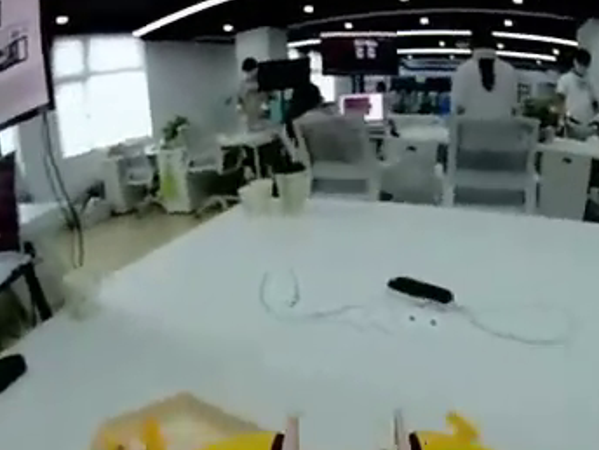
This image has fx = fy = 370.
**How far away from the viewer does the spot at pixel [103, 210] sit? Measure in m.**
4.35 metres

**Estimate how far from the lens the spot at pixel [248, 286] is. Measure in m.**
0.68 metres

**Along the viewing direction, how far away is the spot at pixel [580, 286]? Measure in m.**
0.52 metres

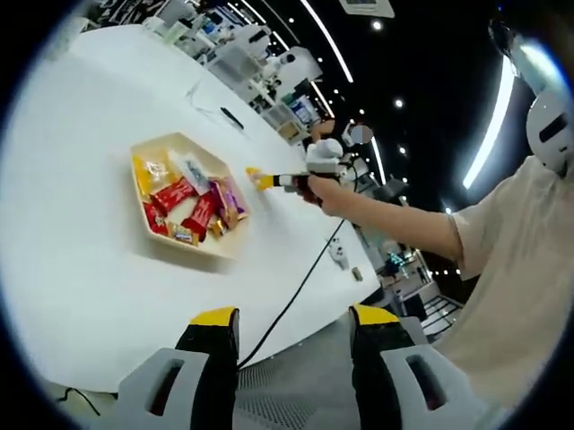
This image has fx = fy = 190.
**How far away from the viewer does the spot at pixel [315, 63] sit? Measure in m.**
4.05 metres

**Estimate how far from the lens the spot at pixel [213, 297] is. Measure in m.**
0.20 metres

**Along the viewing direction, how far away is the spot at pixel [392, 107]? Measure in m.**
3.20 metres

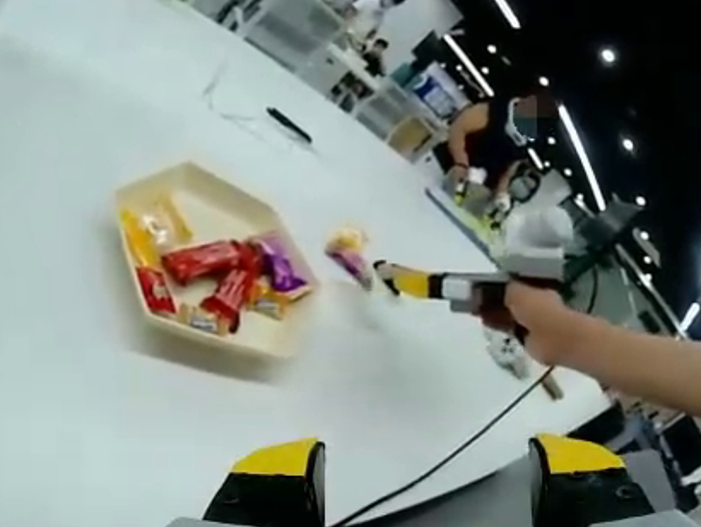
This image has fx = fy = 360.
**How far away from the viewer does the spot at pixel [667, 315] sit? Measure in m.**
3.66 metres

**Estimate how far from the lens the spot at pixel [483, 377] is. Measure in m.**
0.57 metres

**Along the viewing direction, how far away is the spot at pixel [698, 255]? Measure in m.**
3.11 metres

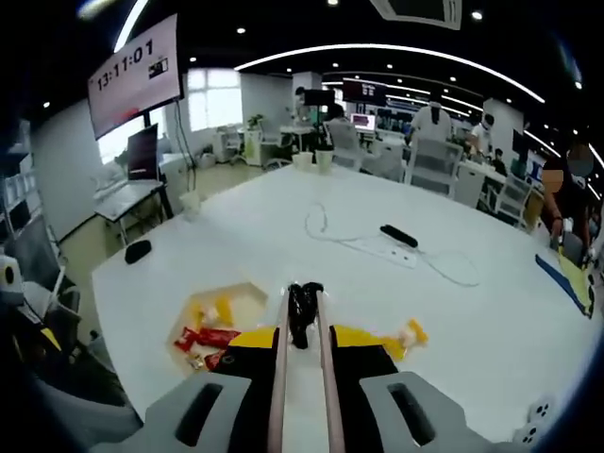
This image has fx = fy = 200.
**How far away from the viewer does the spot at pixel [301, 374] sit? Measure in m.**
0.23 metres

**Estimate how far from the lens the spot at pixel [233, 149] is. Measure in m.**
4.11 metres

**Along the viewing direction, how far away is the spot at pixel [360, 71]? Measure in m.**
4.13 metres

